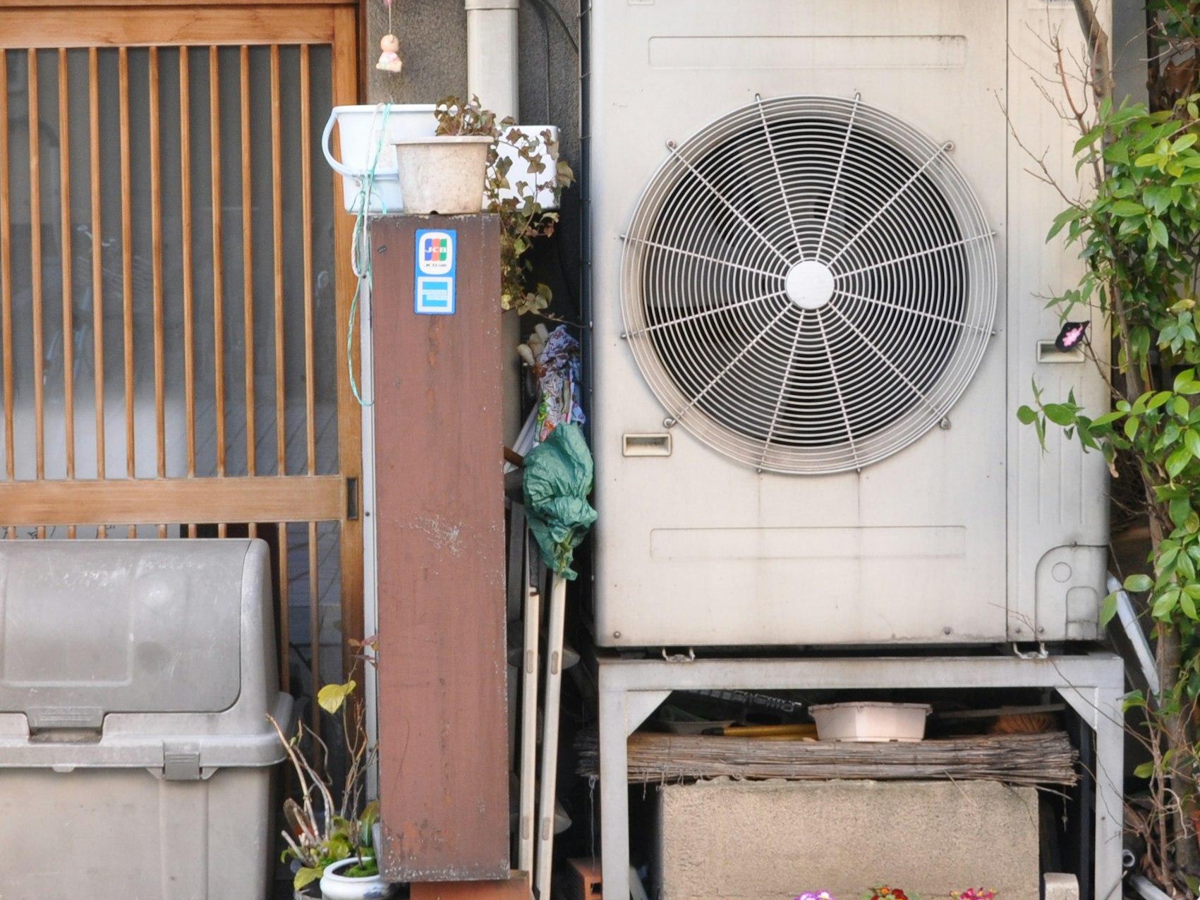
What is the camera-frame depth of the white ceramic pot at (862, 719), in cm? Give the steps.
Edge pixels: (808, 711), (931, 711)
True size parallel to the image plane ~ 34.5 cm
Apparent size = 931 - 808 = 123 px
Focal length ~ 2040 px
Distance = focal length * true size / apparent size = 2040 * 34.5 / 123 = 572.2 cm
